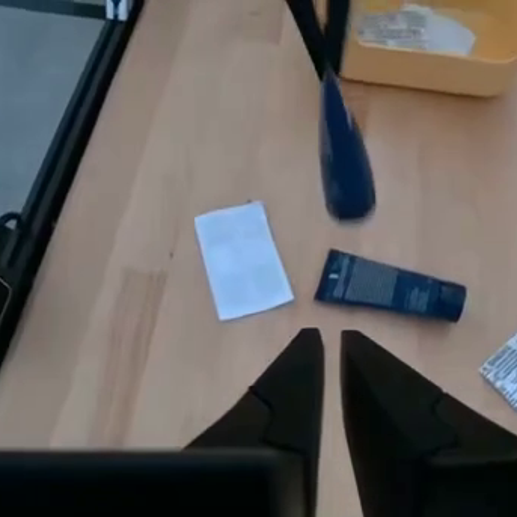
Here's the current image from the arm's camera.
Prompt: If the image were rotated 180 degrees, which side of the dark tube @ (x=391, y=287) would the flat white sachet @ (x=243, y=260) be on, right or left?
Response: Right.

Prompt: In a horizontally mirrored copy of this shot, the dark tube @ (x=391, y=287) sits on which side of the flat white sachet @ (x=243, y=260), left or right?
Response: Left.

